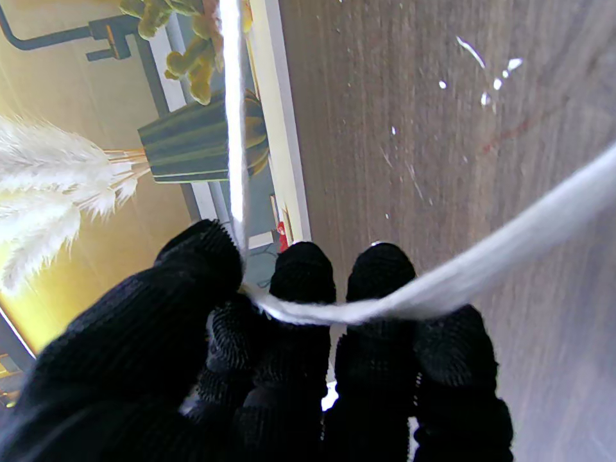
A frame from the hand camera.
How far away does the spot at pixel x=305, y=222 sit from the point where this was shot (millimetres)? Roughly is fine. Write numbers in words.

Five hundred thirty-four millimetres.

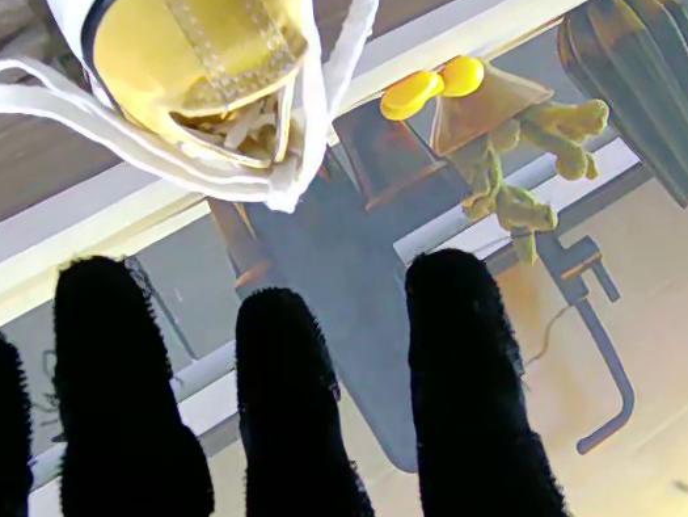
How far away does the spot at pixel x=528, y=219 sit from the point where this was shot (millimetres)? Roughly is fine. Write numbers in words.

Five hundred forty-seven millimetres.

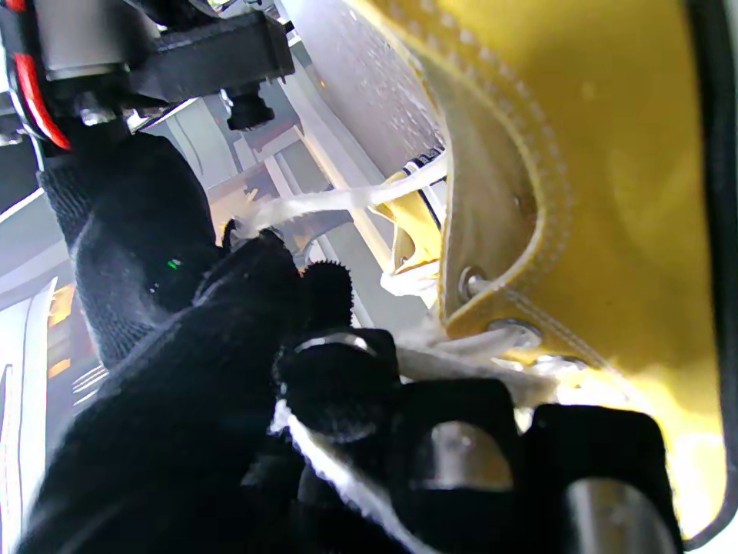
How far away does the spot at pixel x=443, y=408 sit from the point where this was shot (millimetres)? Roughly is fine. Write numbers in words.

Sixty-five millimetres.

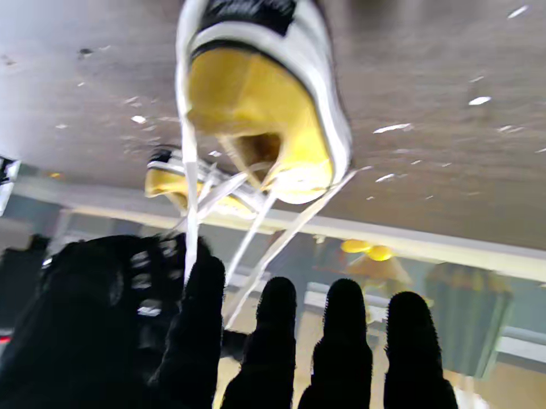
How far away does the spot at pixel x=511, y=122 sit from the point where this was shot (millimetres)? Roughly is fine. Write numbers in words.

Two hundred seven millimetres.

